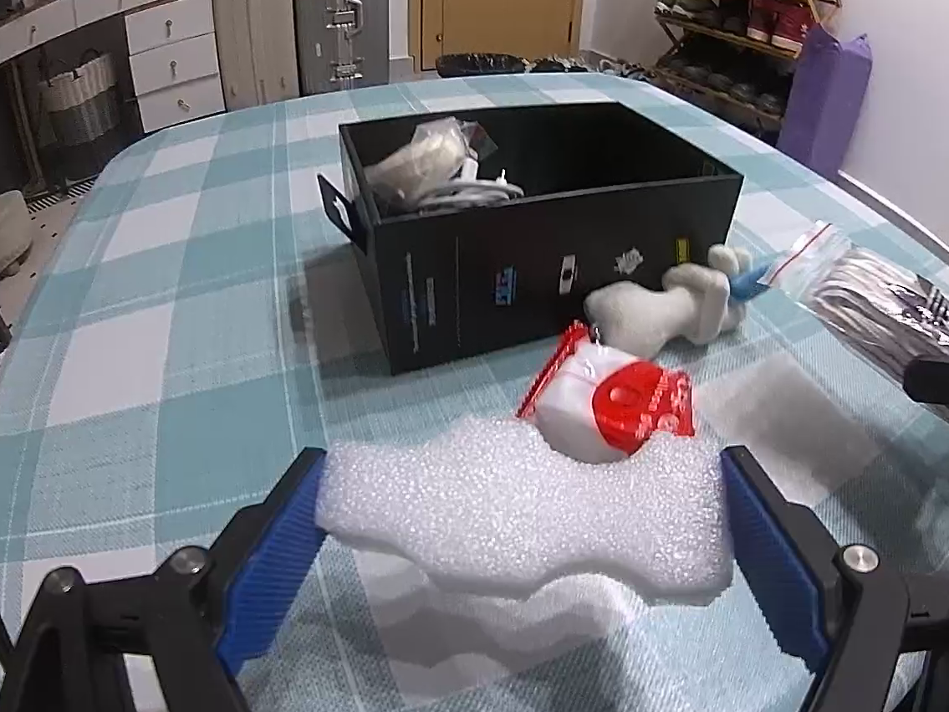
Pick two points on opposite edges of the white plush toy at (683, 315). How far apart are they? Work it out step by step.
Physical size ≈ 3.7 cm
Opposite edges: (667, 271), (694, 343)
Size in the image = √((694 − 667)² + (343 − 271)²) = 77 px
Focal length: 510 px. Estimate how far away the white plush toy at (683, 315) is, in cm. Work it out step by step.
Depth = focal length × physical size / size in the image = 510 × 3.7 / 77 = 24.5 cm
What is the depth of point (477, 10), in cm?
222.5
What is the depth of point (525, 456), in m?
0.109
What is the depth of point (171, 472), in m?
0.161
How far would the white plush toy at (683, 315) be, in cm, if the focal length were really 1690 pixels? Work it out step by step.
Depth = focal length × physical size / size in the image = 1690 × 3.7 / 77 = 81.2 cm
